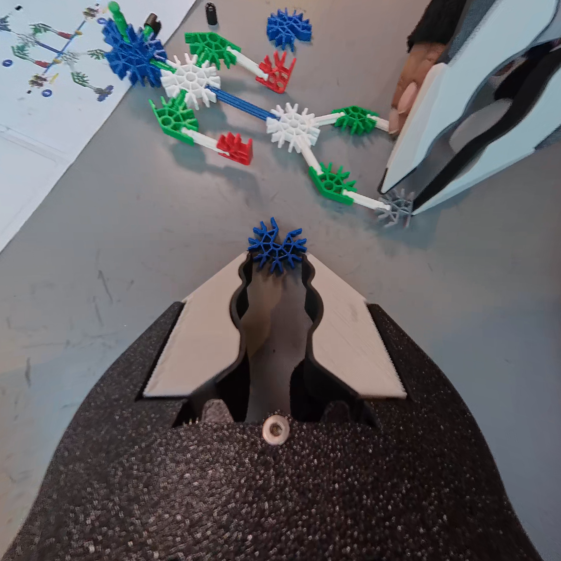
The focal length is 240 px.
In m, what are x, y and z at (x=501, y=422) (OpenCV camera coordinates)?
(0.140, 0.089, 0.149)

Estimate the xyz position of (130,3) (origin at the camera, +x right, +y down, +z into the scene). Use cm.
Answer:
(-12.2, -22.5, 19.1)

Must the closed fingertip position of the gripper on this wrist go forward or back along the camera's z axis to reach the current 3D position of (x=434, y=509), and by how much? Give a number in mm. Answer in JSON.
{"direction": "back", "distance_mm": 111}

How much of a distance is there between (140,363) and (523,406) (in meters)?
0.222

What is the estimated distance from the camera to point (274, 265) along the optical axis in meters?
0.150

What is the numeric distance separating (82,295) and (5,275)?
45 millimetres

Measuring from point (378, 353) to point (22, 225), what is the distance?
212 mm

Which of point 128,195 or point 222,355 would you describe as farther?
point 128,195

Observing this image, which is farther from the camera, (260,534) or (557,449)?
(557,449)

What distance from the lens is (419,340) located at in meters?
0.155

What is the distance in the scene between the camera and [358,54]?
0.203 m

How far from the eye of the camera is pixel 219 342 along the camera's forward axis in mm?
78

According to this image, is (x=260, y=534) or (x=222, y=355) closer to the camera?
(x=260, y=534)

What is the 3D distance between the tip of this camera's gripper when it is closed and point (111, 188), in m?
0.122

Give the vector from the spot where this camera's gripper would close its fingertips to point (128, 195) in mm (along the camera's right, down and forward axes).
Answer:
(-102, -42, 4)

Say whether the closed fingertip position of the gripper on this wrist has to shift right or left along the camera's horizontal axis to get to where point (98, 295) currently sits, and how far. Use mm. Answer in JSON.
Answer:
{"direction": "left", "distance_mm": 110}

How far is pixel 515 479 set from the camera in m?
0.142

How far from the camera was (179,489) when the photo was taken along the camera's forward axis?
0.043 metres

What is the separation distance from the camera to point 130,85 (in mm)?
175

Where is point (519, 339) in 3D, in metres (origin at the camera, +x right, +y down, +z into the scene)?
(0.164, 0.040, 0.162)

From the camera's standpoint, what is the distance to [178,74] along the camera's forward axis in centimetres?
16.1

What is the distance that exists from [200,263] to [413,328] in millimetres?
146

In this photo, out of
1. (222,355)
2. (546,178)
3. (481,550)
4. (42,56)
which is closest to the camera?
(481,550)

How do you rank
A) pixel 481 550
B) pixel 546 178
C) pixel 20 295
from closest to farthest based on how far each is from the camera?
1. pixel 481 550
2. pixel 20 295
3. pixel 546 178

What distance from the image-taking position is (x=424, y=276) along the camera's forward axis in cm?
16.5

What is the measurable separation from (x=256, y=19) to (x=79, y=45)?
0.141 meters

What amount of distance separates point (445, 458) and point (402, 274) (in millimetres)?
131
